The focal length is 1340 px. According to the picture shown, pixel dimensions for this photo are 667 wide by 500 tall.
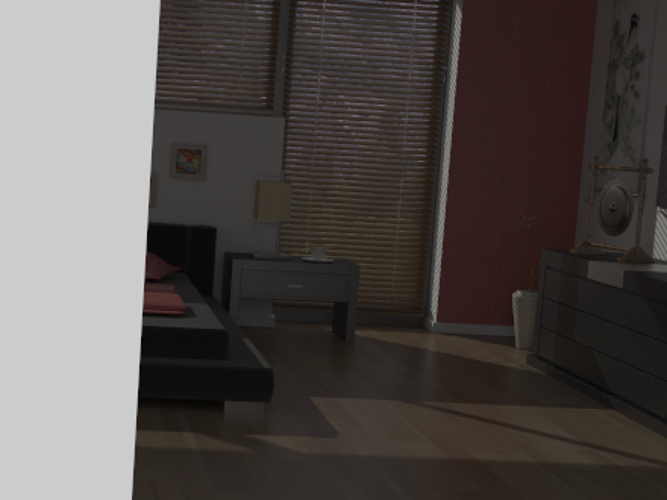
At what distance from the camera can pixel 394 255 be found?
26.7 feet

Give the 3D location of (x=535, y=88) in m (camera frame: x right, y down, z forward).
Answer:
(1.17, -0.94, 8.02)

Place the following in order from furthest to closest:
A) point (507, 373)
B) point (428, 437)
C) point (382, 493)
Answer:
point (507, 373) > point (428, 437) > point (382, 493)

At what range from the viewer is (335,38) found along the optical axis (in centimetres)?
795

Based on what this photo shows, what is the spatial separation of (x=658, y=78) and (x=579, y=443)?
262 centimetres

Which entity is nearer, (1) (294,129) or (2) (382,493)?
(2) (382,493)

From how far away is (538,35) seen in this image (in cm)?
799

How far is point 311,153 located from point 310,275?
3.16ft

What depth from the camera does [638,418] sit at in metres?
5.73

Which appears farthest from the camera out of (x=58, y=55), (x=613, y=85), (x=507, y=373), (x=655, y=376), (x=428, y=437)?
(x=613, y=85)

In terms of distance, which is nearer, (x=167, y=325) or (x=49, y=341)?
(x=49, y=341)

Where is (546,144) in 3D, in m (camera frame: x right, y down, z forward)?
(1.24, -0.61, 8.06)

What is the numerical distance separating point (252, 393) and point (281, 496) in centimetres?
118

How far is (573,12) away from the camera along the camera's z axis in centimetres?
802

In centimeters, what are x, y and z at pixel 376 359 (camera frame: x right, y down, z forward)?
(22, 56, 686)

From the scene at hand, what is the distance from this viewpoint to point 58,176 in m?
1.28

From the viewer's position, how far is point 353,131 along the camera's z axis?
8.02 m

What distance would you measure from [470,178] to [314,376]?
221 cm

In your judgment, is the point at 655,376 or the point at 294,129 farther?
the point at 294,129

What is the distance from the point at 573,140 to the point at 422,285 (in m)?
1.23

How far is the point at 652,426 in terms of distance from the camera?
18.4ft

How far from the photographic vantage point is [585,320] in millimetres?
6416

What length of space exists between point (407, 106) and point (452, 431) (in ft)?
10.7
